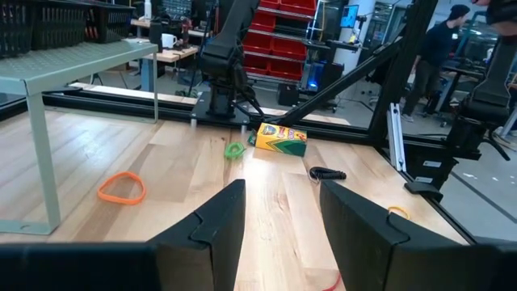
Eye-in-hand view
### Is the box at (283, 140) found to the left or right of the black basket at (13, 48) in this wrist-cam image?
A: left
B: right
B

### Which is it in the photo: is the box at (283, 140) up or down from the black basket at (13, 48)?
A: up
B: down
B

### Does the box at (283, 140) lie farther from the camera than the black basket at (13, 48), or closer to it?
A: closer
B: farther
B

